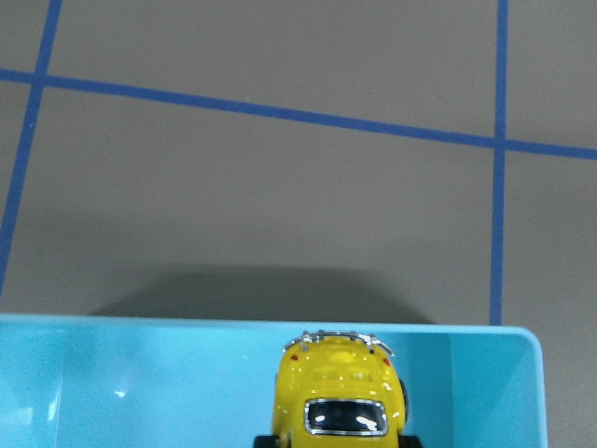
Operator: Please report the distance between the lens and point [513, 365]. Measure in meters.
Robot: That's 0.286 m.
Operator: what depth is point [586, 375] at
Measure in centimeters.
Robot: Its depth is about 35.8 cm.
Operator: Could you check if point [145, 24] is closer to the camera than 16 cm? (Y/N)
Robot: N
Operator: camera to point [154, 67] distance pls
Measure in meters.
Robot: Roughly 0.368 m.
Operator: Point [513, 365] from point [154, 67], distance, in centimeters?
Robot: That's roughly 36.0 cm.
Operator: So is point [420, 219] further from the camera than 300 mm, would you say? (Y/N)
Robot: Y
